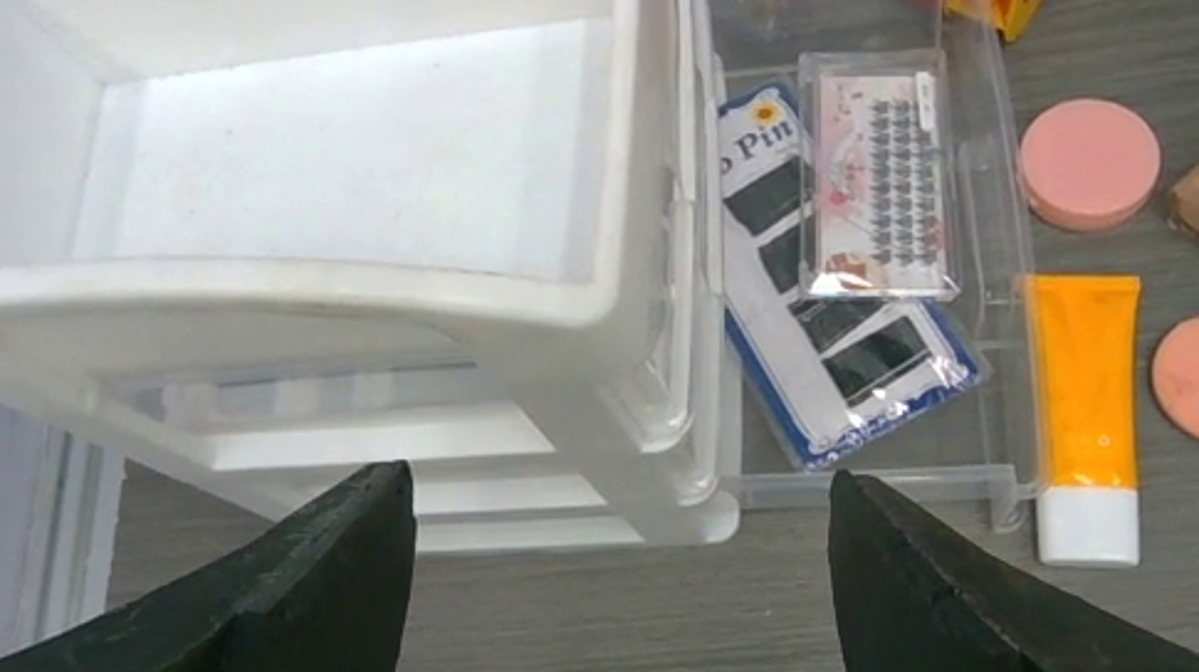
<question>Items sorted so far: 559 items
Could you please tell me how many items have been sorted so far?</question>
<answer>559 items</answer>
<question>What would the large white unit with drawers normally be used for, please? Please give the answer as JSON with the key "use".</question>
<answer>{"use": "storing and organizing small items"}</answer>
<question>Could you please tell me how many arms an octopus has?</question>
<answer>An octopus has eight arms.</answer>
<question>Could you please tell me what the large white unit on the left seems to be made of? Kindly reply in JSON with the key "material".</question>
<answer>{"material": "plastic"}</answer>
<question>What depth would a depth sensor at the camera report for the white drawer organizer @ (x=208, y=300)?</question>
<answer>About 21 cm</answer>
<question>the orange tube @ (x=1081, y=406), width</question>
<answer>About 4 cm</answer>
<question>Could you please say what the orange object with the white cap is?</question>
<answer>A squeeze tube</answer>
